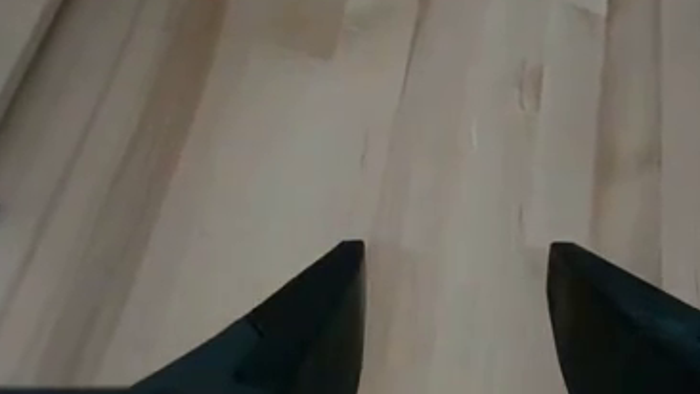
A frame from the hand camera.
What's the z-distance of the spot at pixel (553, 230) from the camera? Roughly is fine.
37 centimetres
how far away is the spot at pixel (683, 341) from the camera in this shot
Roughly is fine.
7 centimetres
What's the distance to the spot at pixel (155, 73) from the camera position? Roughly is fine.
36 centimetres
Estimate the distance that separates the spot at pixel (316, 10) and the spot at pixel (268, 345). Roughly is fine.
35 centimetres
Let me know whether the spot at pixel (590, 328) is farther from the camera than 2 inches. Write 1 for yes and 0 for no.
1
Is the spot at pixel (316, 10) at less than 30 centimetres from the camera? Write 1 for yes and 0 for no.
0
